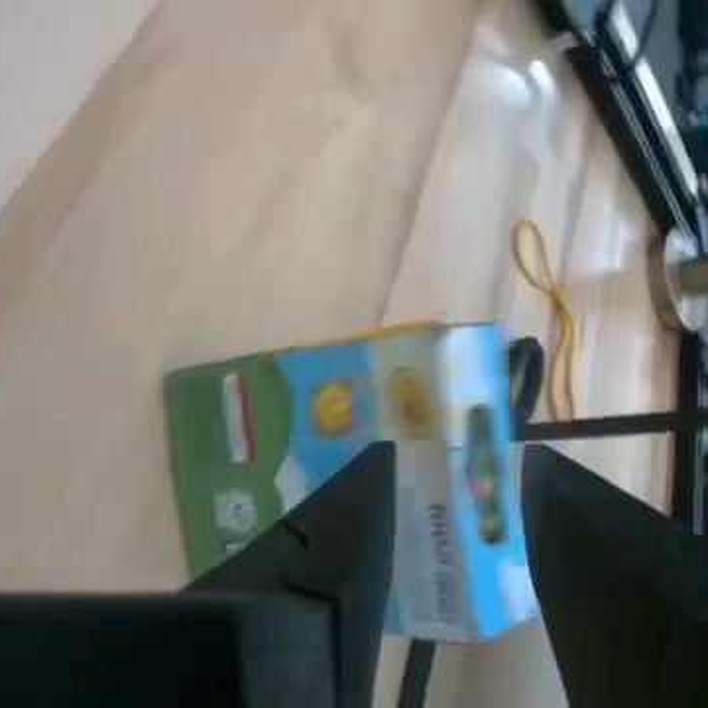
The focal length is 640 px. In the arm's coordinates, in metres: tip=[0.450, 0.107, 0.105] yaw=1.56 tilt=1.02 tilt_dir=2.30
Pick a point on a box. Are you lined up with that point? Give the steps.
Box: at (282, 412)
Going straight down, the gripper lands at: (134, 486)
Offset right in the picture ≈ 0.011 m
Offset up in the picture ≈ 0.018 m
Picture right, in the arm's axes = (cos(yaw), sin(yaw)) = (cos(1.56), sin(1.56)) = (0.011, 1.000)
Picture up, in the arm's axes = (-sin(yaw), cos(yaw)) = (-1.000, 0.011)
Move = offset right * picture right + offset up * picture up = 0.011 * (0.011, 1.000) + 0.018 * (-1.000, 0.011) = (-0.018, 0.011) m
New position = tip + move = (0.450, 0.107) + (-0.018, 0.011) = (0.432, 0.118) m
Distance to move = sqrt((-0.018)^2 + 0.011^2) = 0.021 m
Lined up (within 0.02 m)? 0.021 >= 0.02, so no
